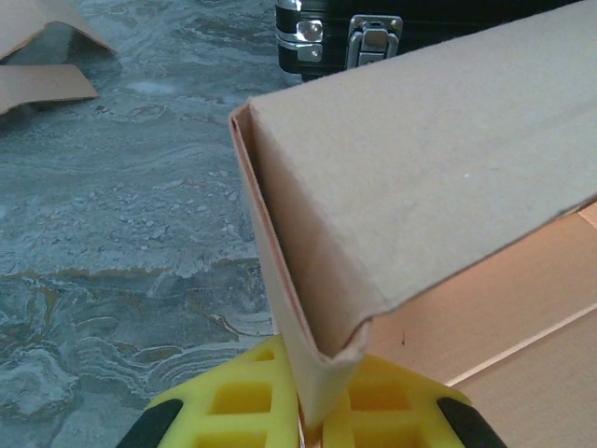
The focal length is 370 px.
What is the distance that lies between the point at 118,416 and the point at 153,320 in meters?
0.034

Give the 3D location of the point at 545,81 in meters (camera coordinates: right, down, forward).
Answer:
(0.046, -0.027, 0.068)

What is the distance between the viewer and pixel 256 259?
6.17 inches

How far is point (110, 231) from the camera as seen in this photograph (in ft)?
0.547

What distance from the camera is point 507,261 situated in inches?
5.88

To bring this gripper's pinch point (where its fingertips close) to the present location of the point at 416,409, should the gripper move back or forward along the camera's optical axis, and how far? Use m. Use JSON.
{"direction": "back", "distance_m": 0.034}

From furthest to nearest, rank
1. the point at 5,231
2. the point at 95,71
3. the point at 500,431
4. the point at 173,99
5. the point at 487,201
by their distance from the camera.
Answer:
the point at 95,71, the point at 173,99, the point at 5,231, the point at 500,431, the point at 487,201

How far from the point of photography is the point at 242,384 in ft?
0.231

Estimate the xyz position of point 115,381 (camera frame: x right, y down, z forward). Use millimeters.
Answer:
(-66, 55, 128)

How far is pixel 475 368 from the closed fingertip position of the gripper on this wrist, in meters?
0.072

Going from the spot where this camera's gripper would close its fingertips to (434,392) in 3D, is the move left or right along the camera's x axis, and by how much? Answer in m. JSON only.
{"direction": "right", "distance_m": 0.022}

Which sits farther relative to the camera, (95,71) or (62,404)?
(95,71)

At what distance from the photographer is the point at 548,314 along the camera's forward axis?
140 mm

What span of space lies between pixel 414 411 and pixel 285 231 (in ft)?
0.120

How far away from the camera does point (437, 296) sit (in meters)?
0.142

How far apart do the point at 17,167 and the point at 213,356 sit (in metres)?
0.154

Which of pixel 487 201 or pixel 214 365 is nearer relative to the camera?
pixel 487 201

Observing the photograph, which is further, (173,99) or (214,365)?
(173,99)

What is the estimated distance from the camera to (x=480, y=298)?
0.465 feet

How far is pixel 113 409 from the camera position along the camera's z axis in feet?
0.401

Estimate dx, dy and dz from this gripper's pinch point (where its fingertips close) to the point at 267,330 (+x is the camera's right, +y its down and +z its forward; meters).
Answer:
(-0.015, 0.005, 0.045)

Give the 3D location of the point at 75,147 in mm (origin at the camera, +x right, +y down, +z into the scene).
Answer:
(-126, -42, 201)

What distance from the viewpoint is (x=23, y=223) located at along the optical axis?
0.170 meters

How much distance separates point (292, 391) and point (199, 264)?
102 mm

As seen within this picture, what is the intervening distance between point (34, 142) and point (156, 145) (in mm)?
70

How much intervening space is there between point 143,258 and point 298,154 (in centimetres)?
12.2

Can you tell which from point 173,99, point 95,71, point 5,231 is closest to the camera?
point 5,231
